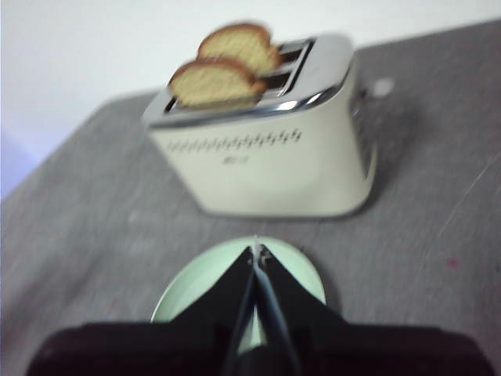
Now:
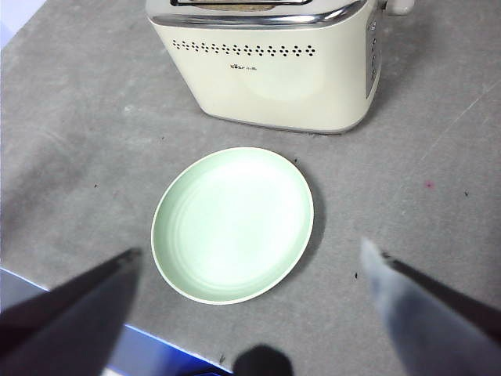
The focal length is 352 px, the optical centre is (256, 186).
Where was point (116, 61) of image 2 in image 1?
[126, 175]
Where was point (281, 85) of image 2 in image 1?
[276, 172]
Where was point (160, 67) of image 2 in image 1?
[167, 176]
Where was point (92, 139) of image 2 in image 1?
[96, 249]
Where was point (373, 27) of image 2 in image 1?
[355, 111]
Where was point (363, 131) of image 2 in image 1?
[370, 214]
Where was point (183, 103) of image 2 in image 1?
[187, 205]
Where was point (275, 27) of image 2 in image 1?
[260, 118]
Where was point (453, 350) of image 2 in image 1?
on the gripper
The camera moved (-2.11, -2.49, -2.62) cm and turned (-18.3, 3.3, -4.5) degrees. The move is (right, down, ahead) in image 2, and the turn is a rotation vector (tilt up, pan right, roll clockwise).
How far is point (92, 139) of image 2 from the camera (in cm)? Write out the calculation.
In image 1: (96, 249)
Lens distortion: small
With the camera's turn undone = (96, 249) rotated by (18.3, -3.3, 4.5) degrees = (71, 122)
Shift in x = 71 − 92 = -21 px
Pixels from centre = 71 − 256 = -185 px
Depth = (focal length × move right − pixels from centre × move ahead) / shift = (352 × (-2.11) − (-185) × (-2.62)) / (-21) = (-742.72 − 484.7) / (-21) = -1227.42 / (-21) = 58.4 cm
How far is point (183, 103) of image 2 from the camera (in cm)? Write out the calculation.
In image 1: (187, 205)
Lens distortion: small
With the camera's turn undone = (187, 205) rotated by (18.3, -3.3, 4.5) degrees = (166, 83)
Shift in y = 83 − 103 = -20 px
Pixels from centre = 83 − 186 = -103 px
Depth = (focal length × move down − pixels from centre × move ahead) / shift = (352 × (-2.49) − (-103) × (-2.62)) / (-20) = (-876.48 − 269.86) / (-20) = -1146.34 / (-20) = 57.3 cm
